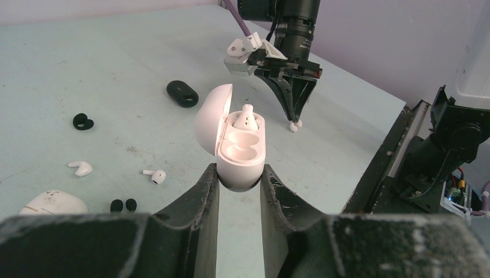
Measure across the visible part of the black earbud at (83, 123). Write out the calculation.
Physical size ~ 2.7 cm
Opposite edges: (74, 116), (89, 128)
Size in pixels = sqrt((89 - 74)**2 + (128 - 116)**2) = 19 px
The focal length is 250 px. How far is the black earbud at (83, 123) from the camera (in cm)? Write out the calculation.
Depth = focal length * physical size / size in pixels = 250 * 2.7 / 19 = 35.5 cm
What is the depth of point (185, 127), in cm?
40.0
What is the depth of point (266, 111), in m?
0.479
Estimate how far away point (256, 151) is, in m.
0.125
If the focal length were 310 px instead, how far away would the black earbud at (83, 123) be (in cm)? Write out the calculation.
Depth = focal length * physical size / size in pixels = 310 * 2.7 / 19 = 44.1 cm
